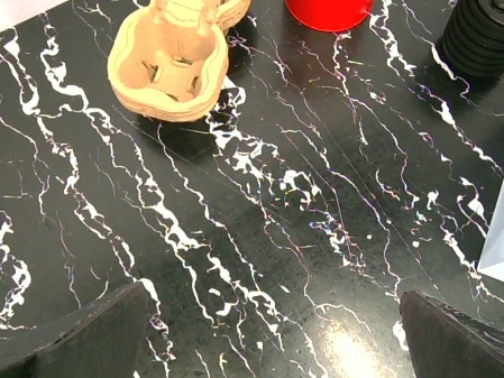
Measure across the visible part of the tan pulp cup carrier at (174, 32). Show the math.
True span: about 10.3 cm
Edges: (126, 17), (227, 50)
Span in the image = sqrt((227 - 126)^2 + (50 - 17)^2) = 106 px
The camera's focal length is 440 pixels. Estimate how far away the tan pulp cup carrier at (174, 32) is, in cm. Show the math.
Depth = focal length * true span / span in the image = 440 * 10.3 / 106 = 42.8 cm
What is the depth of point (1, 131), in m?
0.46
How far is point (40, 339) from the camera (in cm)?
9.3
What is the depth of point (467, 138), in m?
0.48
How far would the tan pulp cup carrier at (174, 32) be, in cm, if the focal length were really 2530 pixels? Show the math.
Depth = focal length * true span / span in the image = 2530 * 10.3 / 106 = 245.8 cm
